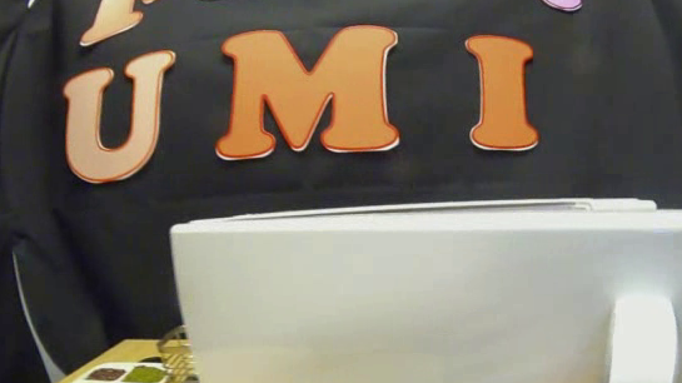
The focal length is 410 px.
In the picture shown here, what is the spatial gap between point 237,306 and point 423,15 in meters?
0.802

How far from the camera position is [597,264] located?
118 mm

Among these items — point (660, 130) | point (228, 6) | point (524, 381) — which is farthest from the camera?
point (228, 6)

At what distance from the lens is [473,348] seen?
0.146 meters

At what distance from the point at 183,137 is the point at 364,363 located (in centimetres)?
73.1

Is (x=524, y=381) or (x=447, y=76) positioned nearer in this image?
(x=524, y=381)

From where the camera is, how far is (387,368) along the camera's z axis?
0.173 metres

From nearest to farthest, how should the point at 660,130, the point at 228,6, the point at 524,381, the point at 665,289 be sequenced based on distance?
the point at 665,289
the point at 524,381
the point at 660,130
the point at 228,6

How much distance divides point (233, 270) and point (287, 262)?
53 millimetres

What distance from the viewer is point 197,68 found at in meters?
0.788

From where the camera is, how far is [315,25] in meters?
0.797

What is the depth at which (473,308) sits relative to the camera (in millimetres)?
147

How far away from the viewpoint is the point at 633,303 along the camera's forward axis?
107 mm

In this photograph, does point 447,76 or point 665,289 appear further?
point 447,76

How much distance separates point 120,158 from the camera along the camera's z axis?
2.573ft

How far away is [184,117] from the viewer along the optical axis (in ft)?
2.576

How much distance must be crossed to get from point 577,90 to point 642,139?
18.7 cm

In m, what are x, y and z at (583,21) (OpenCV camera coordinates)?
(0.534, -0.491, 0.750)

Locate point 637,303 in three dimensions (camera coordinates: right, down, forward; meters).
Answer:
(0.102, 0.042, 0.106)

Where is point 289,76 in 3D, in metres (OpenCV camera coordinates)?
(-0.113, -0.266, 0.791)

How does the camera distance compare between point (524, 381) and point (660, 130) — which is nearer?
point (524, 381)

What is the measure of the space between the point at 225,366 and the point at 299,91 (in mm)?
644

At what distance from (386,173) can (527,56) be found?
436 millimetres
